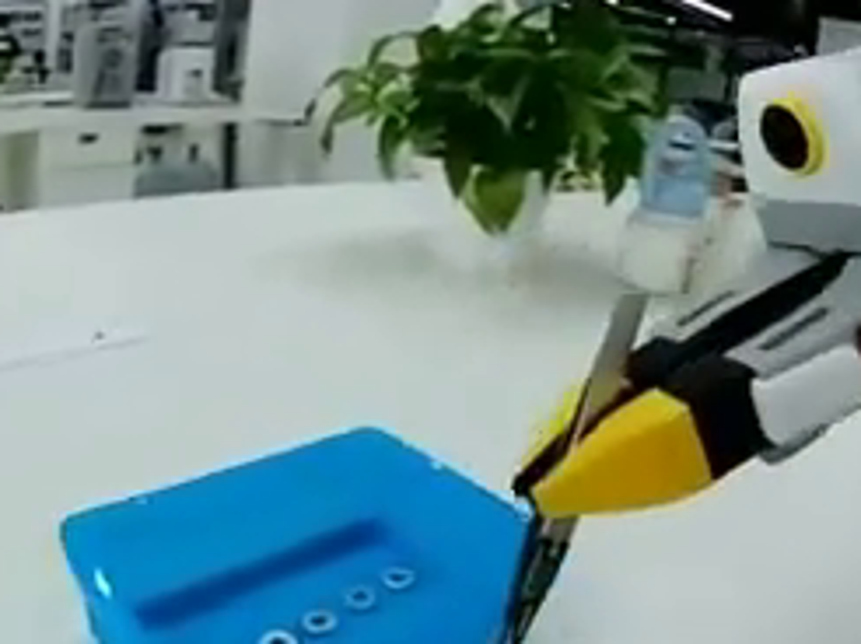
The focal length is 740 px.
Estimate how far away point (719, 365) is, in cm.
20.2
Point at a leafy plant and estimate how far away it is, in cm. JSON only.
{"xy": [544, 92], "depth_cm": 72.6}
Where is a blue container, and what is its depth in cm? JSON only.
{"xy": [341, 565], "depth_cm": 33.0}
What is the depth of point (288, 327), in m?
0.62
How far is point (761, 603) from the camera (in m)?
0.33
